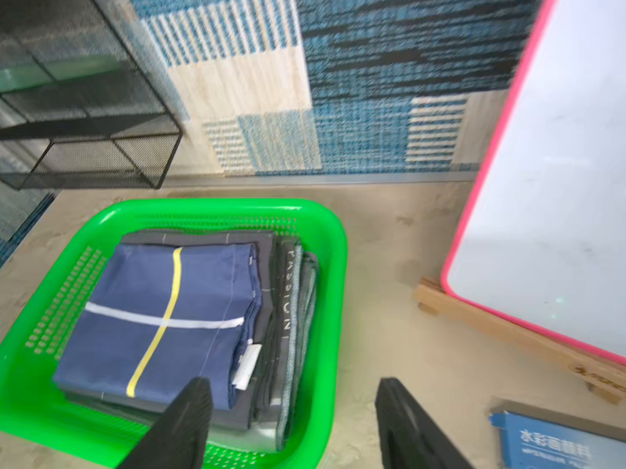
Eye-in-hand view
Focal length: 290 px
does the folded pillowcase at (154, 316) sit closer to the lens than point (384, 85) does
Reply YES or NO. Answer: YES
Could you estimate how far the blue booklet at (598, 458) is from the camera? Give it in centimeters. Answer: 25.1
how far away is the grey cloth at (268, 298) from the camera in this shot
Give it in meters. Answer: 0.315
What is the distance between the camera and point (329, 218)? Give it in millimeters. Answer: 330
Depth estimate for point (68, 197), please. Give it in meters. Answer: 0.601
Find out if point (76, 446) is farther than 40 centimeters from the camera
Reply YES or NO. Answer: NO
